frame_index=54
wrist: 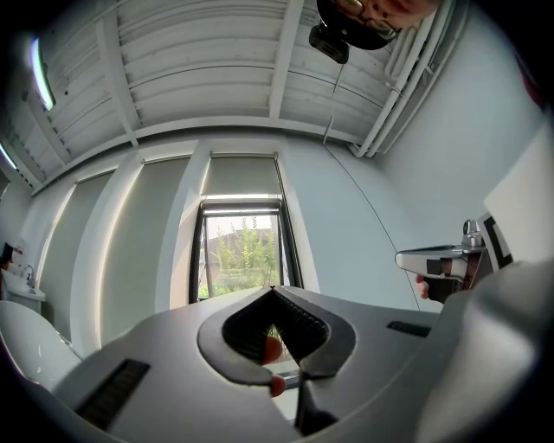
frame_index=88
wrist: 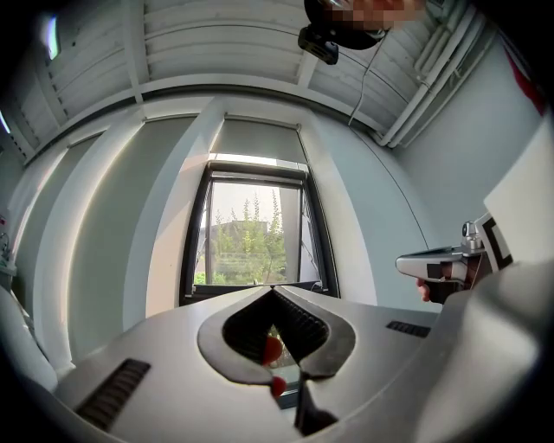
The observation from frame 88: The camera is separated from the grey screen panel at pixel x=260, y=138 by 98 cm.
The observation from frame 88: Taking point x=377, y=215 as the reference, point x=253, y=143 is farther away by 34 cm.
